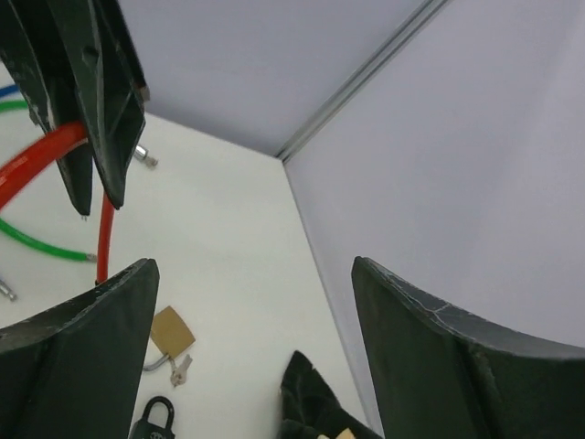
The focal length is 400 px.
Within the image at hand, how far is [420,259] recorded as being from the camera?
77.0 centimetres

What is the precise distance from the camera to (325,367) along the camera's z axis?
0.76 meters

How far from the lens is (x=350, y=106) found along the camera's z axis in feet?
3.13

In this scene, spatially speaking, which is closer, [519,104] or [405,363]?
[405,363]

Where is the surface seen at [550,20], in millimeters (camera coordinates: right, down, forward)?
(416, -322, 674)

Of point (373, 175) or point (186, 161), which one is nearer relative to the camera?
point (186, 161)

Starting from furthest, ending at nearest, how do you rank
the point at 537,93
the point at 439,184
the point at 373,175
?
the point at 373,175 > the point at 439,184 > the point at 537,93

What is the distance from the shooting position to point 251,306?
71.4 centimetres

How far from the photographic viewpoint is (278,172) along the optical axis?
3.369 feet

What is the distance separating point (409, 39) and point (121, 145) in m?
0.79

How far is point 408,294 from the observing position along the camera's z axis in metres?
0.11

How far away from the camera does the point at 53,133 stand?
186 millimetres

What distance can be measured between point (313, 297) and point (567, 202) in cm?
46.8

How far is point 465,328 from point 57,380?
8.2 cm

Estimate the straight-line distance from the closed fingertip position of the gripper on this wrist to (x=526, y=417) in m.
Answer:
0.10

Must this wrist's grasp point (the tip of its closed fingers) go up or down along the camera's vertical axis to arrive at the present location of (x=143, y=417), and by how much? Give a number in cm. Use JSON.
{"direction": "down", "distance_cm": 23.3}

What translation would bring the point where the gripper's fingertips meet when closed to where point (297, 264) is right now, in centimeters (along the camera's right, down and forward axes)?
(2.3, 8.2, 72.2)

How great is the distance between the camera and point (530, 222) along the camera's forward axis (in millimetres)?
647

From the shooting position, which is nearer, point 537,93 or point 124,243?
point 124,243

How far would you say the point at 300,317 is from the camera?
0.78 metres

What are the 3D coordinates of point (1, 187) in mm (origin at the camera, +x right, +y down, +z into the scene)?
(-121, -13, 153)

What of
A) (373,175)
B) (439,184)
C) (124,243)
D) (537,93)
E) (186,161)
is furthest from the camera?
(373,175)

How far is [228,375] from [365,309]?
52.9 cm

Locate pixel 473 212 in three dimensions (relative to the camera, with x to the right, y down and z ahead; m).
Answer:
(0.311, -0.012, 0.712)

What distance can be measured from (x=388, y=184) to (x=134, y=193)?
1.665ft

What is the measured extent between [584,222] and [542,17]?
13.66 inches

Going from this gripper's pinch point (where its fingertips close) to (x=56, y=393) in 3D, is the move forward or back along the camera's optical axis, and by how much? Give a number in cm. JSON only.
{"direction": "back", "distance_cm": 7.8}
